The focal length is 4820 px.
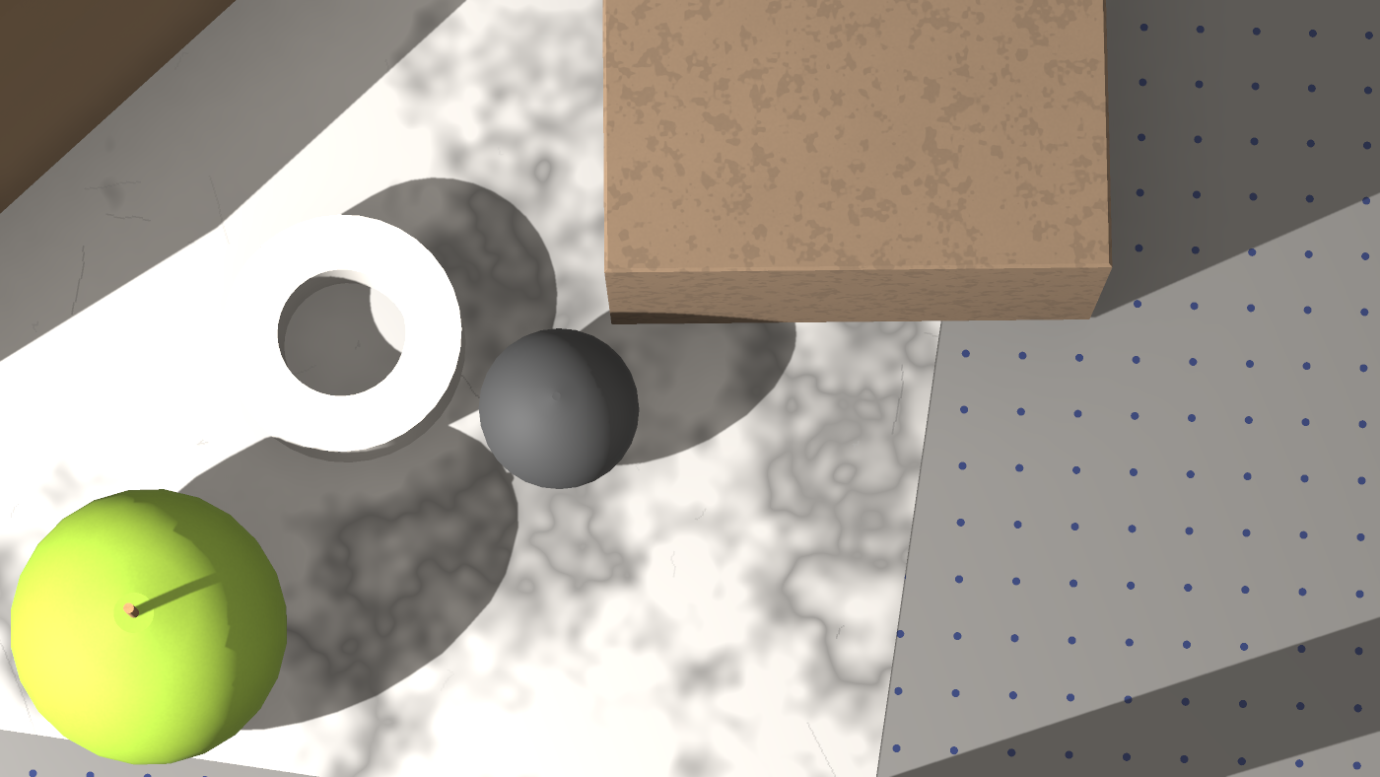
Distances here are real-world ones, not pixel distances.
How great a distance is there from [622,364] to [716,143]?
70mm

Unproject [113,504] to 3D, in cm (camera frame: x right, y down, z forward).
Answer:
(-13.9, 2.8, 116.6)

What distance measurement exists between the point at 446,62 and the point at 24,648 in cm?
18.9

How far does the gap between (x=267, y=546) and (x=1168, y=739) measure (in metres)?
0.231

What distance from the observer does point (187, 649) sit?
3.766 ft

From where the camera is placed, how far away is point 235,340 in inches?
47.26

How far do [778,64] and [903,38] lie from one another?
3.1 centimetres

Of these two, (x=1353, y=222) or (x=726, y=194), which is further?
(x=1353, y=222)

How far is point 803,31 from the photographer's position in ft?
3.790

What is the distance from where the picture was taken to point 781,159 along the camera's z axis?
1150 millimetres

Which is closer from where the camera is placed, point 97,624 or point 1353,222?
point 97,624

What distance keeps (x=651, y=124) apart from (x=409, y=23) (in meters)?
0.106

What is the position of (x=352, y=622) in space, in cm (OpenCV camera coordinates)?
(-8.5, 5.9, 120.8)

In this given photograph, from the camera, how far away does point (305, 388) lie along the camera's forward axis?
1.198 meters

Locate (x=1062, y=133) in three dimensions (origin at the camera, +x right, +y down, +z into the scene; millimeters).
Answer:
(89, -61, 1151)

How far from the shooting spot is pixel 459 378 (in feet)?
3.989

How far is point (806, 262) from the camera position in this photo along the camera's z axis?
114.6 centimetres

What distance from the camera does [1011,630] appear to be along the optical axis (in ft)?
3.960

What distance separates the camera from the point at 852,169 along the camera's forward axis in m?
1.150

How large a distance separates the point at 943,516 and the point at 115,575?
0.211 metres
